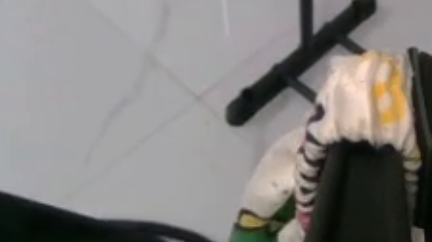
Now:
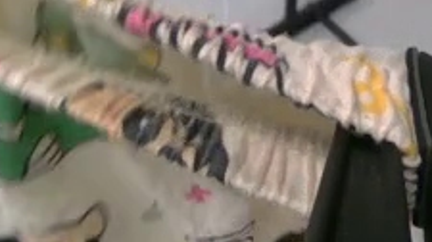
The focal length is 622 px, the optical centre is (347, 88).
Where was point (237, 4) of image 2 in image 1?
[244, 31]
